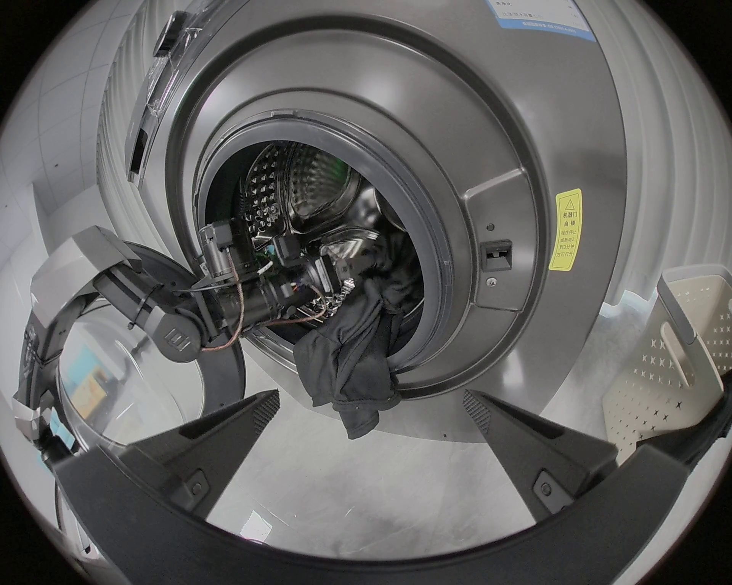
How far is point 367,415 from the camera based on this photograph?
0.813ft

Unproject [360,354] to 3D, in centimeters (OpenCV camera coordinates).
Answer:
(-0.8, 8.2, 25.2)

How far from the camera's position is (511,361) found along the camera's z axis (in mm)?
165

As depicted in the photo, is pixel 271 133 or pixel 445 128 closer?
pixel 445 128

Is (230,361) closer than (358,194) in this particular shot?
Yes

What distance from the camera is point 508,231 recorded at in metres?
0.11

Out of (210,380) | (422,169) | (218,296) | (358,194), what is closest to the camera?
(422,169)

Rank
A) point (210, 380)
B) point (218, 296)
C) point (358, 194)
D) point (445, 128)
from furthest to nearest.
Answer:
1. point (358, 194)
2. point (210, 380)
3. point (218, 296)
4. point (445, 128)

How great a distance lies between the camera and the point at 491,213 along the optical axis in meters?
0.11

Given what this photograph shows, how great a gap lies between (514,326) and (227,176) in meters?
0.32

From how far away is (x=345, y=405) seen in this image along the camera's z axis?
24.1 cm

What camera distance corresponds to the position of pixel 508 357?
16.3 cm

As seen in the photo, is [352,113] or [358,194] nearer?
[352,113]

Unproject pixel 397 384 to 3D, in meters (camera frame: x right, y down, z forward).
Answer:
(0.044, 0.134, 0.267)

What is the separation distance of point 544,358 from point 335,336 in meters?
0.25

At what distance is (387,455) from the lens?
401 mm

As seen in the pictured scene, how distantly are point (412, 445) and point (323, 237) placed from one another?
0.58 m

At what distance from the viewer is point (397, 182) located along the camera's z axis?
0.379 ft

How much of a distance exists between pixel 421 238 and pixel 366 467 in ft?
1.76

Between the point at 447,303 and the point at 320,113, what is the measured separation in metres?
0.17

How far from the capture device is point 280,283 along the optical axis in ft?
0.68

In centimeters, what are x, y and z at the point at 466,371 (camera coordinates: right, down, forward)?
(11.2, 8.9, 19.8)

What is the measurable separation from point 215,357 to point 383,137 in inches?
15.38
